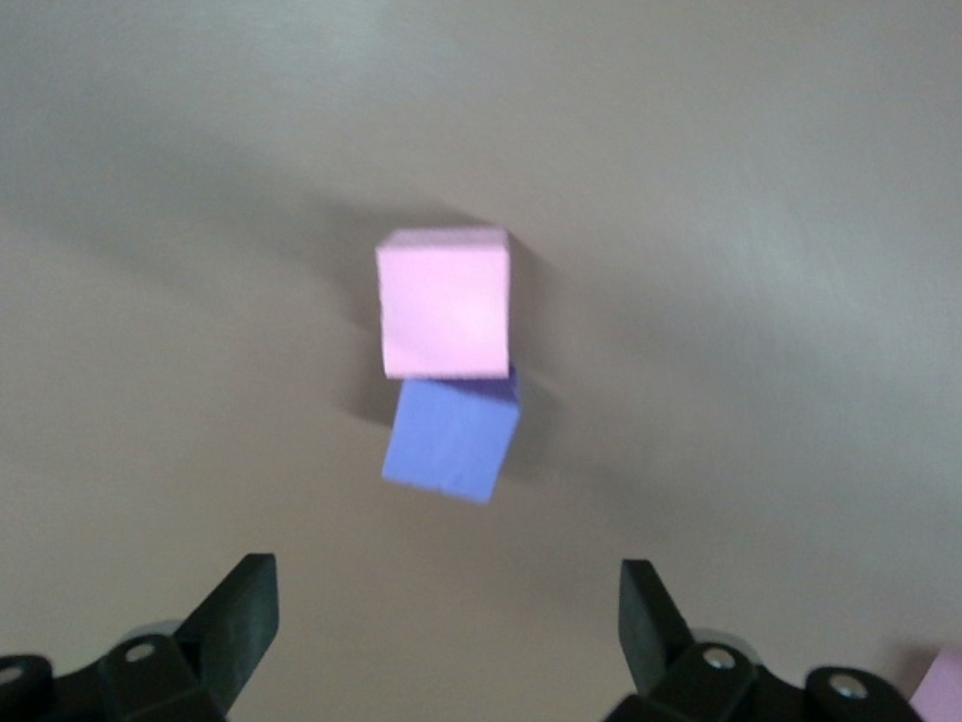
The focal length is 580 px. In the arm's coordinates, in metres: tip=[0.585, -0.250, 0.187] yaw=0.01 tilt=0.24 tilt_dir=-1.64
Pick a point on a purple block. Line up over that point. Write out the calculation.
Purple block: at (453, 435)
Spot straight below the gripper: (469, 406)
Error right in the picture ≈ -0.009 m
Error up in the picture ≈ -0.017 m
Picture right, in the arm's axes = (cos(yaw), sin(yaw)) = (cos(0.01), sin(0.01)) = (1.000, 0.010)
Picture up, in the arm's axes = (-sin(yaw), cos(yaw)) = (-0.010, 1.000)
Move = error right × picture right + error up × picture up = -0.009 × (1.000, 0.010) + (-0.017) × (-0.010, 1.000) = (-0.009, -0.017) m
New position = tip + move = (0.585, -0.250) + (-0.009, -0.017) = (0.576, -0.267) m
Length of the move = √((-0.009)² + (-0.017)²) = 0.019 m
Lined up before moving (within 0.02 m)? 0.019 < 0.02, so yes
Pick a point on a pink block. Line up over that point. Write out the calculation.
Pink block: at (442, 277)
Spot straight below the gripper: (469, 406)
Error right in the picture ≈ -0.010 m
Error up in the picture ≈ 0.065 m
Picture right, in the arm's axes = (cos(yaw), sin(yaw)) = (cos(0.01), sin(0.01)) = (1.000, 0.010)
Picture up, in the arm's axes = (-sin(yaw), cos(yaw)) = (-0.010, 1.000)
Move = error right × picture right + error up × picture up = -0.010 × (1.000, 0.010) + 0.065 × (-0.010, 1.000) = (-0.011, 0.065) m
New position = tip + move = (0.585, -0.250) + (-0.011, 0.065) = (0.574, -0.185) m
Length of the move = √((-0.011)² + 0.065²) = 0.066 m
Lined up before moving (within 0.02 m)? 0.066 ≥ 0.02, so no
